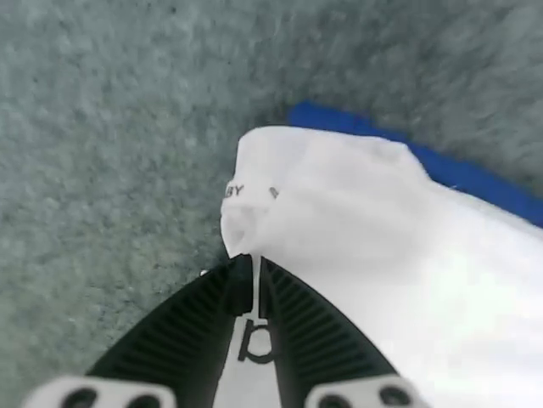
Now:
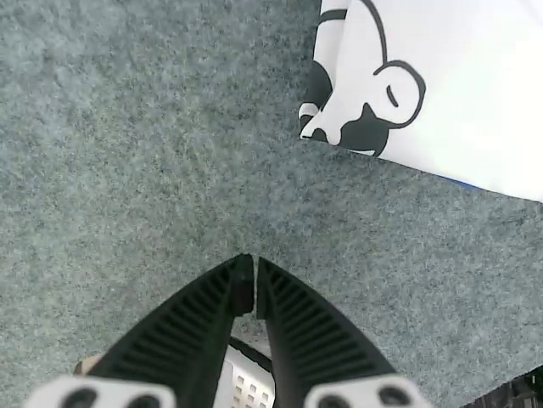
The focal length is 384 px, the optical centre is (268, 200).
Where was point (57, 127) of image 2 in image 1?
out of view
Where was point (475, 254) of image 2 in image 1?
out of view
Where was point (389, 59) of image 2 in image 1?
out of view
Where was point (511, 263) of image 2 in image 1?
out of view
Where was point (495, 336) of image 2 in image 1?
out of view
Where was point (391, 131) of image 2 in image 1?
out of view
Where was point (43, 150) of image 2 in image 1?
out of view
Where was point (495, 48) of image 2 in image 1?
out of view
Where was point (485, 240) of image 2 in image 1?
out of view
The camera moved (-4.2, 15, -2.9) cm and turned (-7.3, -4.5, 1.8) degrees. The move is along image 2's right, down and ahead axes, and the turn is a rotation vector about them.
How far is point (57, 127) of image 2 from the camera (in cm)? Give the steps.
Match in image 1: out of view, so can't triangulate
Depth by eye: about 21.7 cm
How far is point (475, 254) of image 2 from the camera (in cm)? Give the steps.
Match in image 1: out of view, so can't triangulate
Depth by eye: about 23.8 cm
